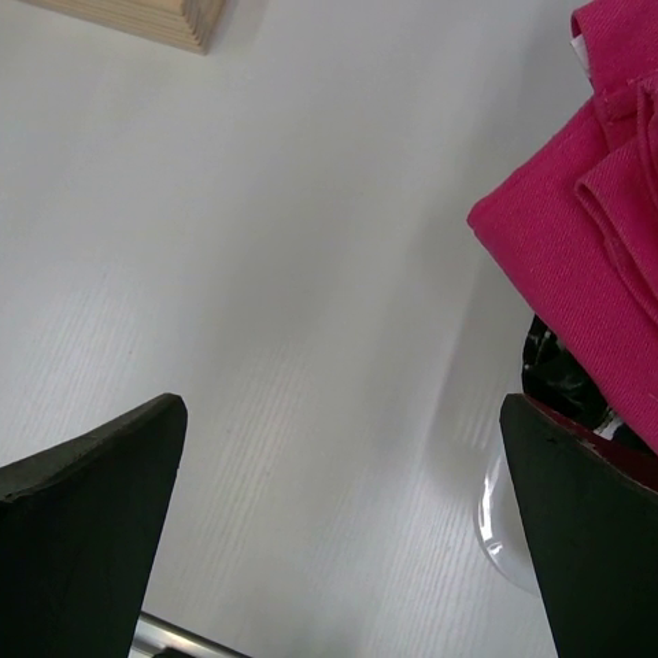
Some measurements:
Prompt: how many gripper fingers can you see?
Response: Two gripper fingers are visible.

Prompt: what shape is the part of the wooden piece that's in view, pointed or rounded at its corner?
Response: It comes to a squared-off, angular corner.

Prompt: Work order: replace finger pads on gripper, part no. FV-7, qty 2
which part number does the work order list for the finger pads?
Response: Part no. FV-7

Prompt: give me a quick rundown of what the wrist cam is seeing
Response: Two dark gripper fingers are open over a pale surface with faint wood grain. Folded bright pink fabric sits at the right, with something shiny and black and a clear rounded item beneath it. A corner of light wood shows at the top left and a bit of metal tube at the bottom.

Prompt: Is the folded pink cloth at x=657, y=274 left or right of the robot hand? Reply in plain English.
Response: For the folded pink cloth at x=657, y=274, it's right.

